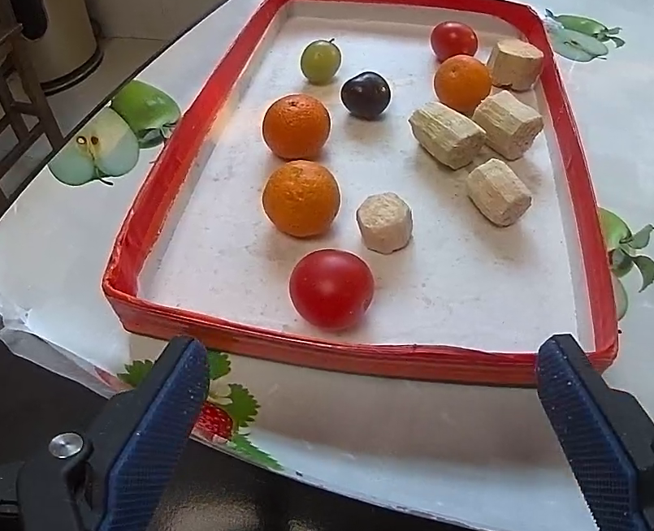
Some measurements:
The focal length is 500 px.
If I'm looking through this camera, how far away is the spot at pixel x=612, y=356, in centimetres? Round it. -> approx. 16 centimetres
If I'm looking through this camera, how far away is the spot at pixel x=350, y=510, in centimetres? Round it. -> approx. 16 centimetres
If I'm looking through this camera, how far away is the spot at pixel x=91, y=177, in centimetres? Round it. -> approx. 26 centimetres
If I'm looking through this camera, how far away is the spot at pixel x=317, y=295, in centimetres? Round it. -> approx. 19 centimetres
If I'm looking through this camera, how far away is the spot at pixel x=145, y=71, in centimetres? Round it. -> approx. 30 centimetres
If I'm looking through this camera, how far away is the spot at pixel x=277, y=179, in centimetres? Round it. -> approx. 22 centimetres
